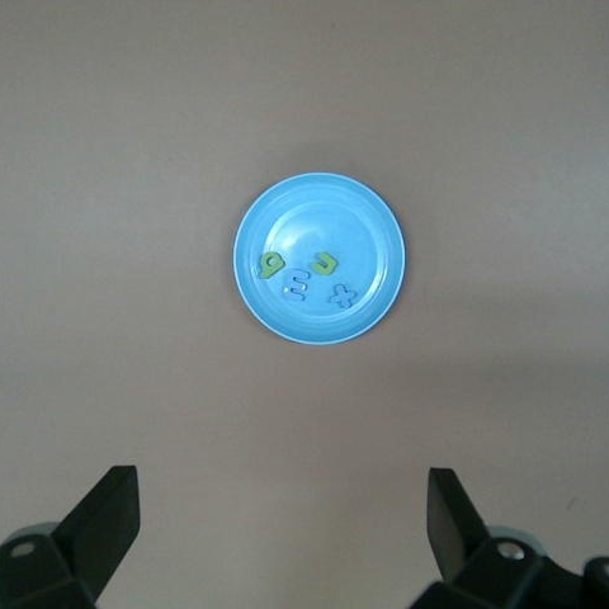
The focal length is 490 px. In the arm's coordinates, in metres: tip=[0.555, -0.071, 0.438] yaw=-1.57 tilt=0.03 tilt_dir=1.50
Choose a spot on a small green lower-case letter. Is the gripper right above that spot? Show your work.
Small green lower-case letter: pixel (272, 260)
Where the gripper would land: (318, 331)
Offset right in the image ≈ -0.054 m
Offset up in the image ≈ 0.085 m
Image right, in the arm's axes = (cos(yaw), sin(yaw)) = (cos(-1.57), sin(-1.57)) = (0.001, -1.000)
Image up, in the arm's axes = (-sin(yaw), cos(yaw)) = (1.000, 0.001)
Move = offset right · image right + offset up · image up = -0.054 · (0.001, -1.000) + 0.085 · (1.000, 0.001) = (0.085, 0.054) m
Goal = tip + move = (0.555, -0.071) + (0.085, 0.054) = (0.640, -0.017) m
Distance to move = √(0.085² + 0.054²) = 0.101 m
Lined up (within 0.02 m)? 0.101 ≥ 0.02, so no
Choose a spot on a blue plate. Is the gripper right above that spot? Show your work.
Blue plate: pixel (319, 250)
Where the gripper would land: (318, 331)
Offset right in the image ≈ 0.002 m
Offset up in the image ≈ 0.096 m
Image right, in the arm's axes = (cos(yaw), sin(yaw)) = (cos(-1.57), sin(-1.57)) = (0.001, -1.000)
Image up, in the arm's axes = (-sin(yaw), cos(yaw)) = (1.000, 0.001)
Move = offset right · image right + offset up · image up = 0.002 · (0.001, -1.000) + 0.096 · (1.000, 0.001) = (0.096, -0.002) m
Goal = tip + move = (0.555, -0.071) + (0.096, -0.002) = (0.651, -0.073) m
Distance to move = √(0.096² + (-0.002)²) = 0.096 m
Lined up (within 0.02 m)? 0.096 ≥ 0.02, so no
